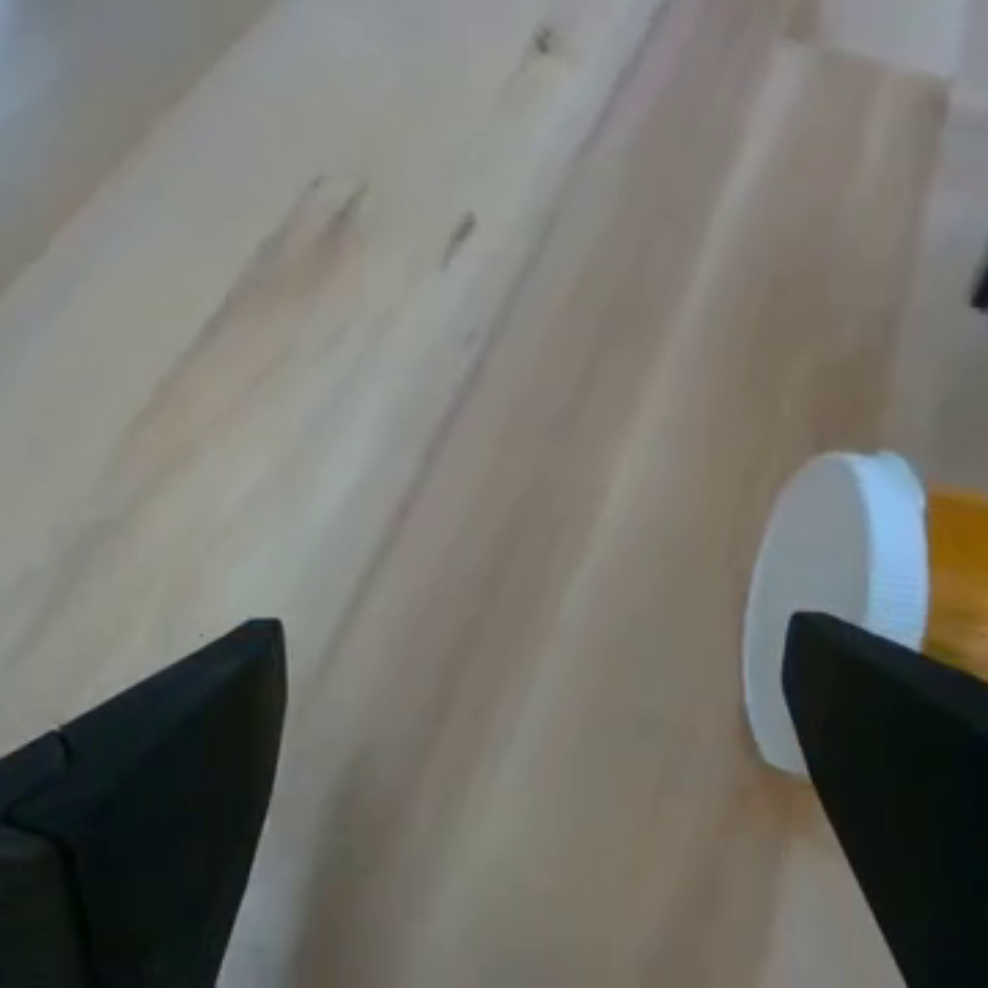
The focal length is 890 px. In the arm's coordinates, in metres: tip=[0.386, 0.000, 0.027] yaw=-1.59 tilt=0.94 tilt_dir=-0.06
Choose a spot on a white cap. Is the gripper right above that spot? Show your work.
White cap: at (843, 539)
Where the gripper would land: (509, 747)
Offset right in the picture ≈ 0.042 m
Offset up in the picture ≈ 0.017 m
Picture right, in the arm's axes = (cos(yaw), sin(yaw)) = (cos(-1.59), sin(-1.59)) = (-0.019, -1.000)
Picture up, in the arm's axes = (-sin(yaw), cos(yaw)) = (1.000, -0.019)
Move = offset right · picture right + offset up · picture up = 0.042 · (-0.019, -1.000) + 0.017 · (1.000, -0.019) = (0.016, -0.042) m
New position = tip + move = (0.386, 0.000) + (0.016, -0.042) = (0.402, -0.042) m
Distance to move = √(0.016² + (-0.042)²) = 0.045 m
Lined up (within 0.02 m)? 0.045 ≥ 0.02, so no
